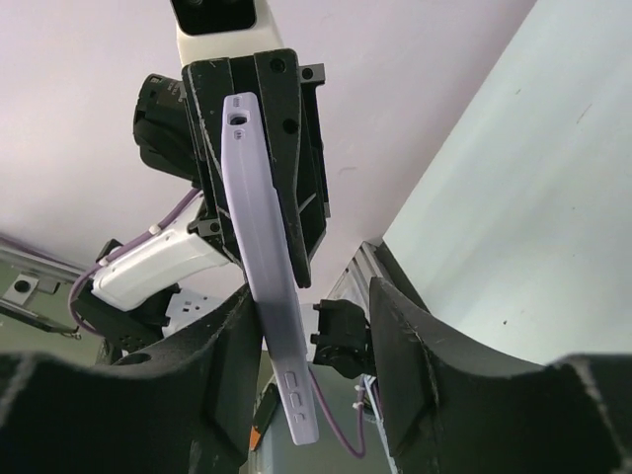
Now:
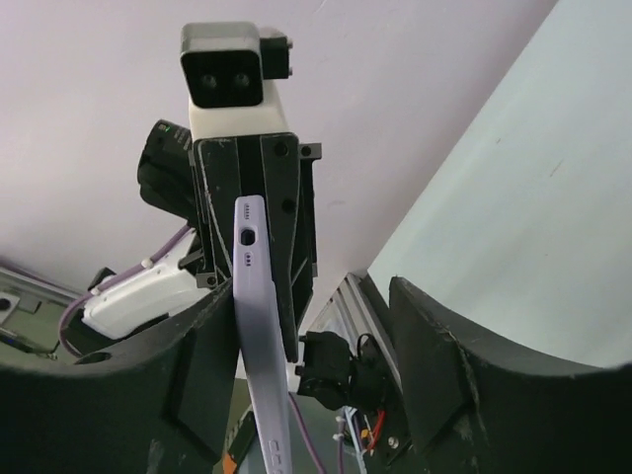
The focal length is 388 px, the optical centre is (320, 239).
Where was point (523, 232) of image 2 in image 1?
[548, 186]
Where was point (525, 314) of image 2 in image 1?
[551, 273]
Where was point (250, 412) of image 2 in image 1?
[271, 383]
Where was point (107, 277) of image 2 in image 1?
[114, 248]
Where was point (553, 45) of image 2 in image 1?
out of view
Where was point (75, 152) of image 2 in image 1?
[78, 129]
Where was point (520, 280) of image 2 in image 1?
[545, 238]
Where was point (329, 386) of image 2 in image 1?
[346, 354]
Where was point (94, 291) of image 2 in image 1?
[102, 262]
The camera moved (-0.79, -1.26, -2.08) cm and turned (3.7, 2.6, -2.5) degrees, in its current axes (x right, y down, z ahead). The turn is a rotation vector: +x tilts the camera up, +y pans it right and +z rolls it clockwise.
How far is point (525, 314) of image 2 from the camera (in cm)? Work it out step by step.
Same point in image 1: (551, 273)
Lens distortion: small
Corrected for the turn = (551, 273) rotated by (-3.7, -2.6, 2.5) degrees = (527, 307)
Parallax in y = 307 − 314 = -7 px, too small to triangulate
Depth by eye ≈ 43.4 cm
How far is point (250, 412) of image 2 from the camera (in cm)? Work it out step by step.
Same point in image 1: (271, 383)
Lens distortion: small
Corrected for the turn = (271, 383) rotated by (-3.7, -2.6, 2.5) degrees = (244, 411)
Parallax in x = 244 − 250 = -6 px, too small to triangulate
Depth by eye ≈ 93.6 cm
